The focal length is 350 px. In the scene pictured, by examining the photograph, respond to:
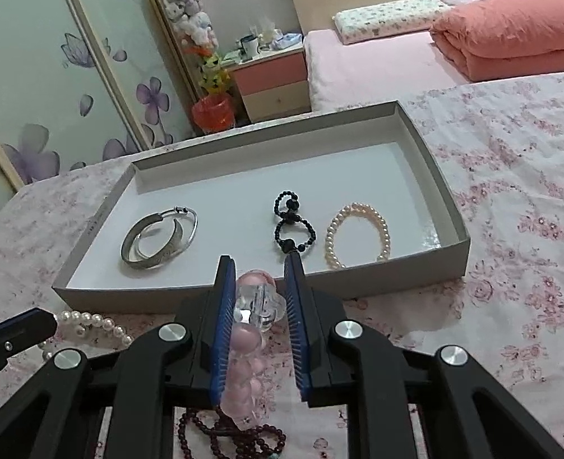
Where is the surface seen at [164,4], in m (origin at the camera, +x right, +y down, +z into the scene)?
(-0.715, -1.359, 1.701)

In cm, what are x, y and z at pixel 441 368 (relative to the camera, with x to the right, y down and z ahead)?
(3.6, 3.2, 6.8)

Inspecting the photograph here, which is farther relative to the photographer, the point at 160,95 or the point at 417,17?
the point at 160,95

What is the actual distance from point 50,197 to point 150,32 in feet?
5.90

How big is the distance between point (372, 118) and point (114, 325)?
31.5 centimetres

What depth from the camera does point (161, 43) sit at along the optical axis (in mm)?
1912

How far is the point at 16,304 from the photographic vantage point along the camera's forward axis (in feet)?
0.99

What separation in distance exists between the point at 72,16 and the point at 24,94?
0.53 metres

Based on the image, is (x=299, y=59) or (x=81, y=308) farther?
(x=299, y=59)

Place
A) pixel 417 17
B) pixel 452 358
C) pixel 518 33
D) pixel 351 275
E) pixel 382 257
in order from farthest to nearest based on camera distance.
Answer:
pixel 417 17
pixel 518 33
pixel 382 257
pixel 351 275
pixel 452 358

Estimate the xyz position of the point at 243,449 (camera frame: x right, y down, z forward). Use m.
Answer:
(-0.019, 0.122, 0.161)

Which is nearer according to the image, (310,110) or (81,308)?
(81,308)

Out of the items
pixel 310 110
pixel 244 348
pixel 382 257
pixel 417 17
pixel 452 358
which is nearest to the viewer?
pixel 452 358

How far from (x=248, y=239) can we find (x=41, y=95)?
125.6 centimetres

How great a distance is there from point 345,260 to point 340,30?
1.80 m

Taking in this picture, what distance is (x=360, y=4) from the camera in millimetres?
1765

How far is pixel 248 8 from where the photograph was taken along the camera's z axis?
189.0 centimetres

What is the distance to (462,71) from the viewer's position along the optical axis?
1057 mm

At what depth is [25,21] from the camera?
2.903 ft

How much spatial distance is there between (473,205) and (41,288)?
432 millimetres

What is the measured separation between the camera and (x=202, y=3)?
6.125ft

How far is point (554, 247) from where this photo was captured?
188 mm

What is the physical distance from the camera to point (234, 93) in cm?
208.9
